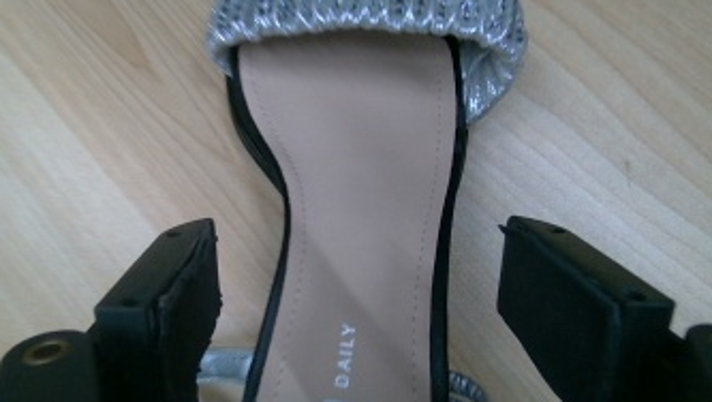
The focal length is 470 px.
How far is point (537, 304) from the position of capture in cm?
8.9

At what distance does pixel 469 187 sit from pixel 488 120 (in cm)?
2.6

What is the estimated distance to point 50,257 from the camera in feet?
0.542

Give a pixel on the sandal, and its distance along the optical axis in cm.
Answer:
[362,238], 13.7 cm

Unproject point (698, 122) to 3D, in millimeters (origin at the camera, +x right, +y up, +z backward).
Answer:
(122, 28, -175)

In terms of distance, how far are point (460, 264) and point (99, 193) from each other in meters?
0.136

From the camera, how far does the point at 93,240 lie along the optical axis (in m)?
0.166

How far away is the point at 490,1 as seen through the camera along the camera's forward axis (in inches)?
5.51

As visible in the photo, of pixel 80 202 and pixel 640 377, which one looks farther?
pixel 80 202

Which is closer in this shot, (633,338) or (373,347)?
(633,338)

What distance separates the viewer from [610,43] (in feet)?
0.598

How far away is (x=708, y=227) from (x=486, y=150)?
79 millimetres

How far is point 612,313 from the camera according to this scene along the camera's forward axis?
70 mm

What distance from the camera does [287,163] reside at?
15.2 centimetres

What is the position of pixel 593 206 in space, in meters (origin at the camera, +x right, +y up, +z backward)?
(0.083, -0.002, -0.169)

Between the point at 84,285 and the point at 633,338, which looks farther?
the point at 84,285

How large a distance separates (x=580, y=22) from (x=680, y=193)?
7.2 cm

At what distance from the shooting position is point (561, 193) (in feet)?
0.558
